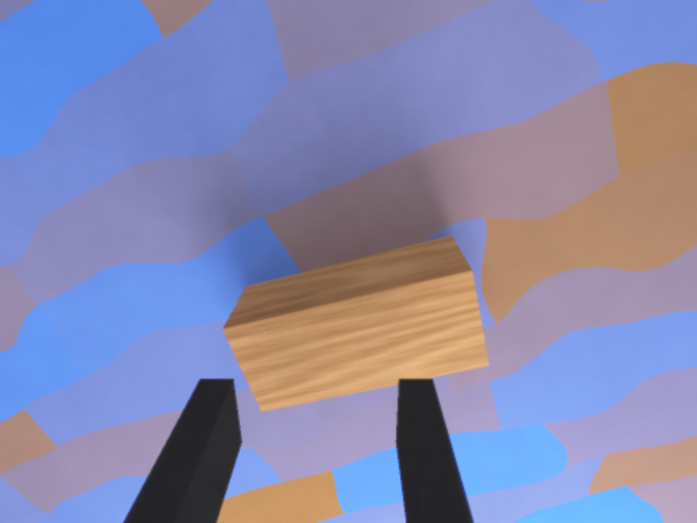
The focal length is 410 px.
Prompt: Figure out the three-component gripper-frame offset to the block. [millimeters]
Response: 12 mm right / 14 mm up / 23 mm forward

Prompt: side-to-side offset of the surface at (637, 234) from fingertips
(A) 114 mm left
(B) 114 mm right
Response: B

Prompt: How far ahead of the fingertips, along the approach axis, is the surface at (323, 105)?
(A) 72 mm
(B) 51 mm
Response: B

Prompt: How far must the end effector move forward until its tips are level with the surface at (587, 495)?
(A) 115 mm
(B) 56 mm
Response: B

